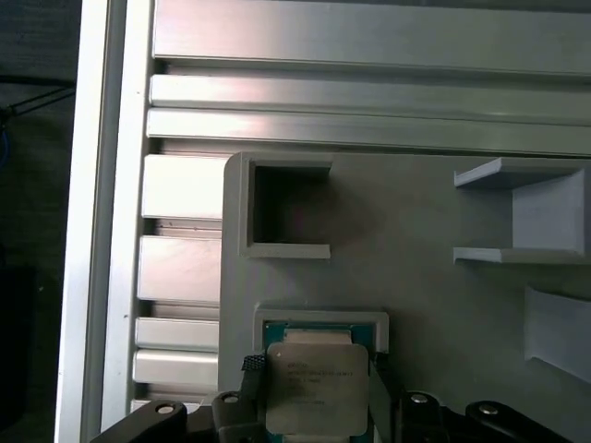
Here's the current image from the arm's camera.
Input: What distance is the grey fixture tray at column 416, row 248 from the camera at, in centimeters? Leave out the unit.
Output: 17
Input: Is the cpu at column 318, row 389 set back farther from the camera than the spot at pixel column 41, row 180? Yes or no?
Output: no
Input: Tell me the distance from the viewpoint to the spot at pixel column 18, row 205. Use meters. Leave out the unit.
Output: 1.04
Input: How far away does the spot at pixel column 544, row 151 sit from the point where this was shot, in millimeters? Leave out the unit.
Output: 176
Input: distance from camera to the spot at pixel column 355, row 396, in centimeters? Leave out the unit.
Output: 15
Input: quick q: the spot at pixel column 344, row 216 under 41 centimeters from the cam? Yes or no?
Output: yes
